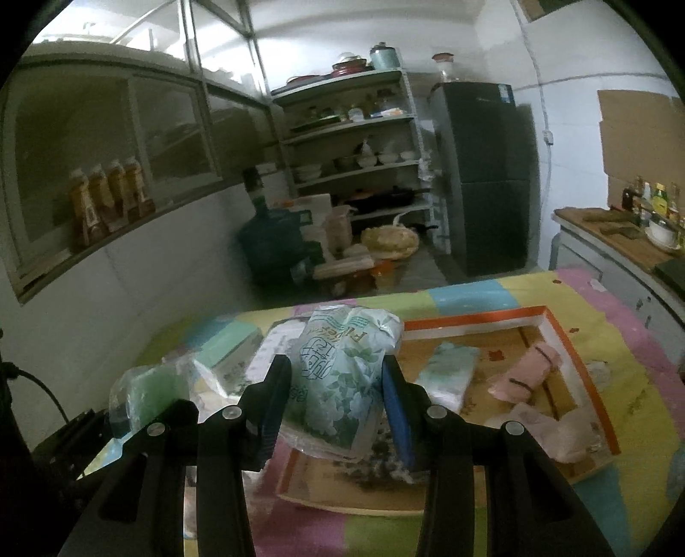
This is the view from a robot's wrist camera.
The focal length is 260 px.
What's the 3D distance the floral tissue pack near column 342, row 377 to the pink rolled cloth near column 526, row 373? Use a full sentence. The distance separating the floral tissue pack near column 342, row 377 and the pink rolled cloth near column 526, row 373 is roughly 22.1 centimeters.
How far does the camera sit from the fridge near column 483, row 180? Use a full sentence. From the lens, the fridge near column 483, row 180 is about 150.0 centimeters away.
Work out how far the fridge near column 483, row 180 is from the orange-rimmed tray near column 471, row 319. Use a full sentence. The Euclidean distance from the fridge near column 483, row 180 to the orange-rimmed tray near column 471, row 319 measures 167.1 centimeters.
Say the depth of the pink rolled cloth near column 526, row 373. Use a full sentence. The pink rolled cloth near column 526, row 373 lies at roughly 21.0 centimeters from the camera.
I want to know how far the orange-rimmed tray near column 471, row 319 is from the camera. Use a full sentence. The orange-rimmed tray near column 471, row 319 appears at a camera distance of 30.3 centimeters.
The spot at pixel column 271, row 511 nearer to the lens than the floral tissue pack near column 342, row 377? Nope.
